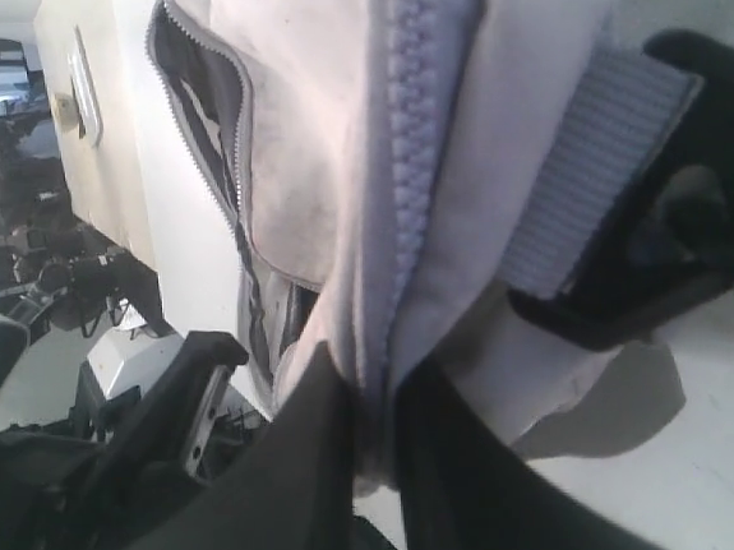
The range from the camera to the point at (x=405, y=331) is 10.1 cm.
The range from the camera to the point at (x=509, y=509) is 6.7 cm.
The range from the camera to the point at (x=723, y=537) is 25.6 cm.
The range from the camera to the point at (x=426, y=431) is 8.6 cm.
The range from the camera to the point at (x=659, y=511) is 28.0 cm.
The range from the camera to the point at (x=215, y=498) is 7.2 cm.
